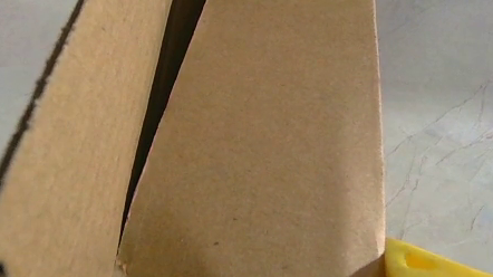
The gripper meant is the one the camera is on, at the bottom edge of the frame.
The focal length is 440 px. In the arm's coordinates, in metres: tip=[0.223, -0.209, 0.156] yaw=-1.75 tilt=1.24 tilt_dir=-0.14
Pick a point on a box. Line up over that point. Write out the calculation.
Box: at (239, 174)
Going straight down, the gripper lands at: (242, 270)
Gap right in the picture: about 0.001 m
Gap up in the picture: about 0.010 m
Picture right, in the arm's axes = (cos(yaw), sin(yaw)) = (cos(-1.75), sin(-1.75)) = (-0.178, -0.984)
Picture up, in the arm's axes = (-sin(yaw), cos(yaw)) = (0.984, -0.178)
Move = gap right * picture right + gap up * picture up = 0.001 * (-0.178, -0.984) + 0.010 * (0.984, -0.178) = (0.010, -0.003) m
New position = tip + move = (0.223, -0.209) + (0.010, -0.003) = (0.233, -0.212) m
Distance to move = sqrt(0.010^2 + (-0.003)^2) = 0.010 m
Lined up before moving (within 0.02 m)? 0.010 < 0.02, so yes
